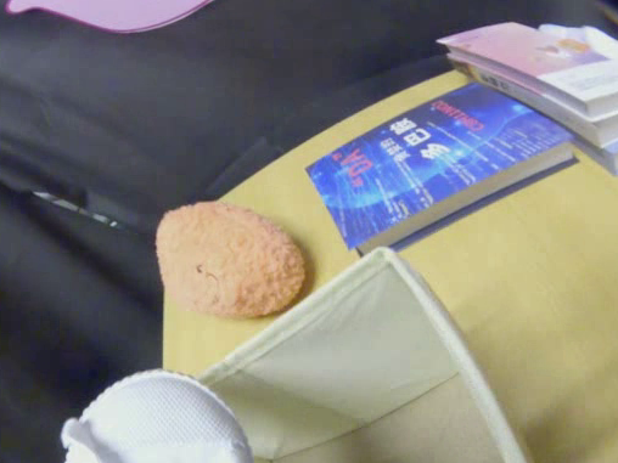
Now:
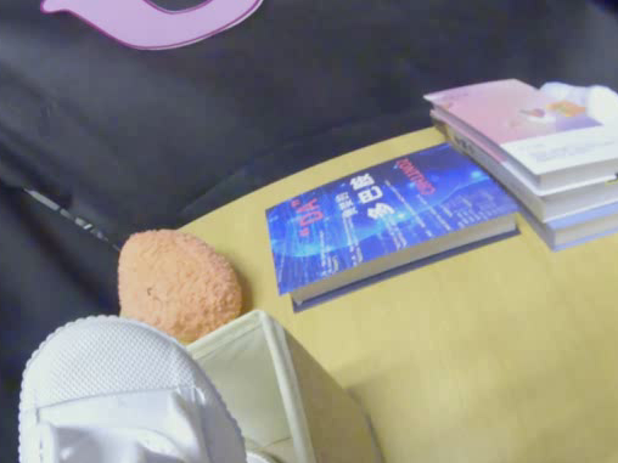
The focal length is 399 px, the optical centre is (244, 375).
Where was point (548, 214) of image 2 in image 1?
[603, 139]
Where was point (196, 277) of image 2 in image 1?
[250, 244]
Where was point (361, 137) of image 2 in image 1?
[375, 91]
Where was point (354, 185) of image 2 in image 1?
[396, 130]
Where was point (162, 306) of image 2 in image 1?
[218, 282]
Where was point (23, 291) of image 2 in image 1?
[54, 294]
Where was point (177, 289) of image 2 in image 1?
[231, 261]
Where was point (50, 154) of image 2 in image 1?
[54, 152]
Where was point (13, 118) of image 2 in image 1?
[6, 122]
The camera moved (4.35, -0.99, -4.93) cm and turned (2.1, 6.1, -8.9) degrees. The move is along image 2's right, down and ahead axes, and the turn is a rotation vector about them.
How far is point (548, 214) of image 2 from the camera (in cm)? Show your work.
Match in image 1: (603, 139)
Lens distortion: too large to triangulate
Estimated depth ≈ 25.5 cm
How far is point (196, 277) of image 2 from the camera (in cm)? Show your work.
Match in image 1: (250, 244)
Lens distortion: too large to triangulate
Estimated depth ≈ 44.0 cm
